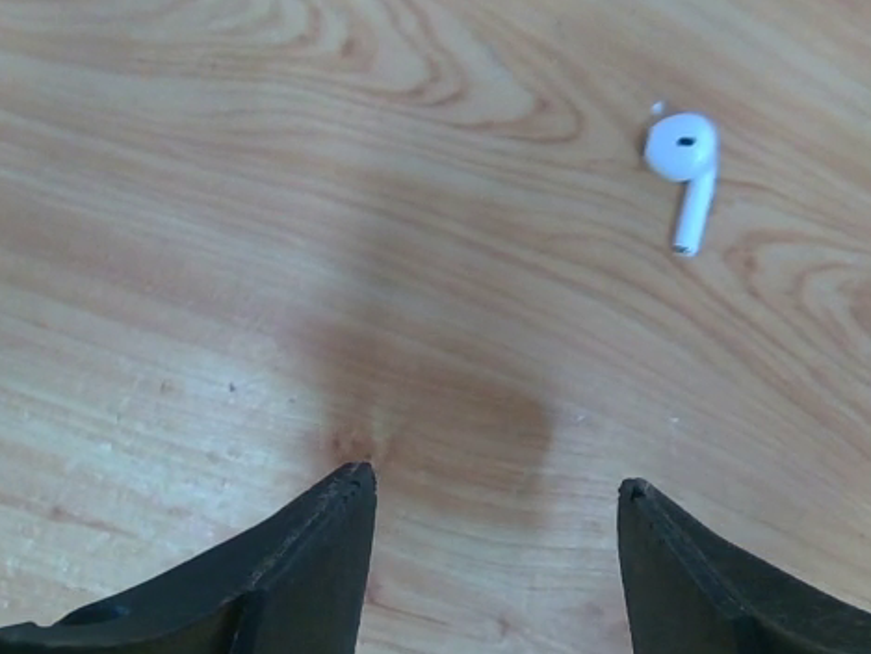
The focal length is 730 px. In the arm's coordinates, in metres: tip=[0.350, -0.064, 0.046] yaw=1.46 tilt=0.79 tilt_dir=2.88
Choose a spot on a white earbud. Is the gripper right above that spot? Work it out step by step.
White earbud: pixel (682, 142)
Where the gripper would land: (472, 461)
Error right in the image ≈ 0.049 m
Error up in the image ≈ 0.078 m
Image right, in the arm's axes = (cos(yaw), sin(yaw)) = (cos(1.46), sin(1.46)) = (0.111, 0.994)
Image up, in the arm's axes = (-sin(yaw), cos(yaw)) = (-0.994, 0.111)
Move = error right · image right + error up · image up = 0.049 · (0.111, 0.994) + 0.078 · (-0.994, 0.111) = (-0.072, 0.057) m
Goal = tip + move = (0.350, -0.064) + (-0.072, 0.057) = (0.278, -0.007) m
Length of the move = √((-0.072)² + 0.057²) = 0.092 m
Lined up (within 0.02 m)? 0.092 ≥ 0.02, so no
